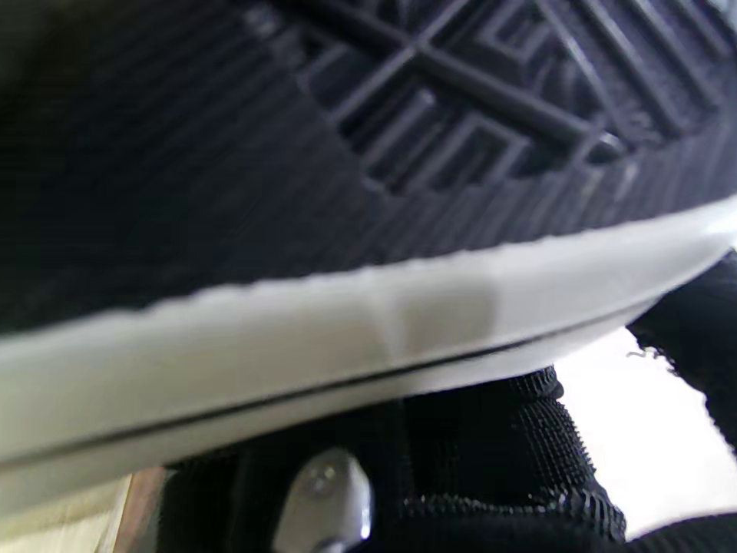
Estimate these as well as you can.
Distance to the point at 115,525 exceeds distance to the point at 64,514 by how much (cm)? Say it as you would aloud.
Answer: Six centimetres.
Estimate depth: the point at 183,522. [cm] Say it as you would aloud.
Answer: Eight centimetres.
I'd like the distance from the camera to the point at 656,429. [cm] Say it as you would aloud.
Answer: Forty-six centimetres.
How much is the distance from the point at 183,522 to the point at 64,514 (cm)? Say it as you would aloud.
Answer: Thirty-eight centimetres.
